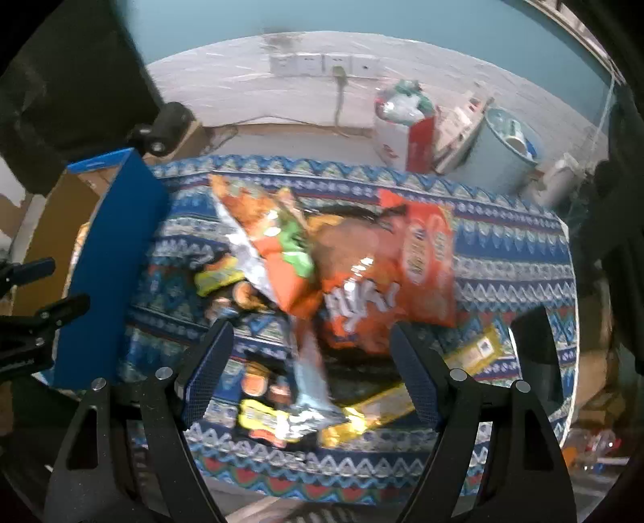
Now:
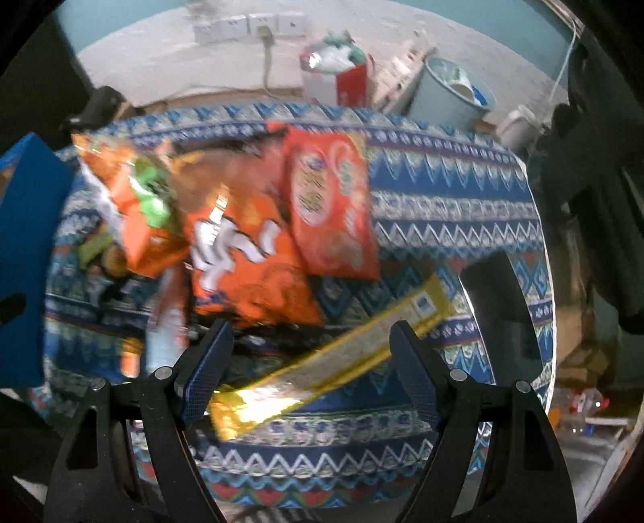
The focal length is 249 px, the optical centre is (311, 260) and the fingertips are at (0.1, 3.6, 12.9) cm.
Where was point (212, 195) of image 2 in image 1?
[358, 260]
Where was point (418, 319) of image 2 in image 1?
[481, 358]
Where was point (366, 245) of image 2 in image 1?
[449, 300]
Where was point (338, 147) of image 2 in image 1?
[434, 219]
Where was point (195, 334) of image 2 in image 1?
[325, 363]
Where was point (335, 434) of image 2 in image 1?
[410, 443]
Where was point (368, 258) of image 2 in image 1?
[449, 310]
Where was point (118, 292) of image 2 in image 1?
[239, 321]
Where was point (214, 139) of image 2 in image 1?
[328, 194]
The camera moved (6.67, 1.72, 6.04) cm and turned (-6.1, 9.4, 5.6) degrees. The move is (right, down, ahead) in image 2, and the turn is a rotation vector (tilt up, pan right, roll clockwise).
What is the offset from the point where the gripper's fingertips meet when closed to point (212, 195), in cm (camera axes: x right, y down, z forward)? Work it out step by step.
Same point in image 1: (358, 260)
Lens distortion: too large to triangulate
Estimated depth ≈ 14.5 cm
Right of the camera ≈ -6.3 cm
Down from the camera ≈ -4.1 cm
From the fingertips = (right, down, depth) − fingertips = (-6.3, -4.1, 14.5) − (0.1, 3.6, 12.9) = (-6.4, -7.7, 1.6) cm
Would the fingertips close on that exact spot? no
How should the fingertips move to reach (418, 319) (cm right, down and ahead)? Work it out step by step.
Same point in image 1: (481, 358)
Lens distortion: too large to triangulate
Estimated depth ≈ 17.9 cm
Right of the camera ≈ 8.5 cm
Down from the camera ≈ 4.7 cm
From the fingertips = (right, down, depth) − fingertips = (8.5, 4.7, 17.9) − (0.1, 3.6, 12.9) = (8.4, 1.1, 5.0) cm
Would the fingertips close on that exact spot? no
